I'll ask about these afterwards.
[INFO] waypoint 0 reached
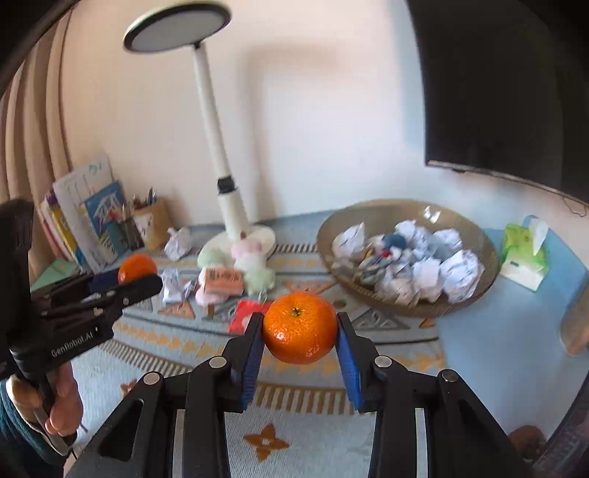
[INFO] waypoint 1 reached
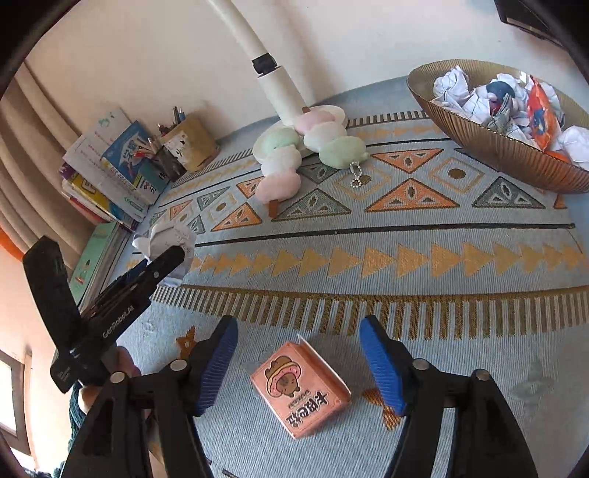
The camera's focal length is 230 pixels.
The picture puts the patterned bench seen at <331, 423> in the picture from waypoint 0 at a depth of 17.5 centimeters.
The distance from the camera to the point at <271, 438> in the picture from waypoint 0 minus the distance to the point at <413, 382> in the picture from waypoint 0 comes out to 10.4 centimeters.
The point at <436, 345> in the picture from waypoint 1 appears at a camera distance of 11.6 centimeters.
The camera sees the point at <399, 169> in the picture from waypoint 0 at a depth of 38.8 centimeters.
